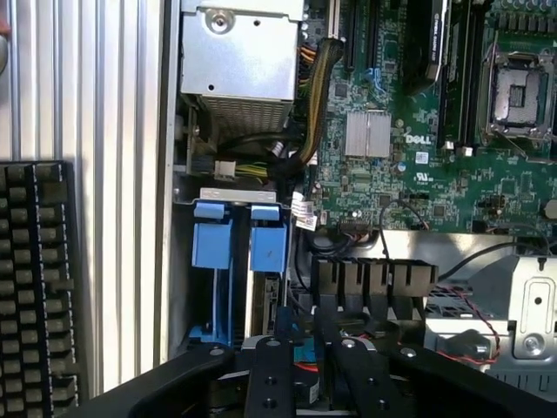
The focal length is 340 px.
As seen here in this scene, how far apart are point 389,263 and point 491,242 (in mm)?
167

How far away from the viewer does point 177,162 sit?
8.27 inches

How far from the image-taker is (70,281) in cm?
33.4

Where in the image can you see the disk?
[307, 352]

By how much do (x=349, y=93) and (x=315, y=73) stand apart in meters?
0.096

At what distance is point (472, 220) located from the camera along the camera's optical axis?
1.168 feet

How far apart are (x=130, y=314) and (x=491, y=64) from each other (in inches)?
17.89

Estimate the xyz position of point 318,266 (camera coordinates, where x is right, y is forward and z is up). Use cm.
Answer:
(3.2, 27.7, -4.4)

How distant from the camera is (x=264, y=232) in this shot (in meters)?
0.203

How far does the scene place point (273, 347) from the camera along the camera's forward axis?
103 millimetres

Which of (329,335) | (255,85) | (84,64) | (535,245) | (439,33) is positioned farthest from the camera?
(535,245)

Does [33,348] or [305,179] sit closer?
[305,179]

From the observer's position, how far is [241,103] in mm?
200

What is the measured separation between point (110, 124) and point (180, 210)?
0.203 metres

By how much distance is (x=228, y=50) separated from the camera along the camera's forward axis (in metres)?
0.186

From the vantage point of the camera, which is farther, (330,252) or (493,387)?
(330,252)

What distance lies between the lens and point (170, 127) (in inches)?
7.23

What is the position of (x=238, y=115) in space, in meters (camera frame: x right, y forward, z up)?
(-0.027, 0.237, 0.068)
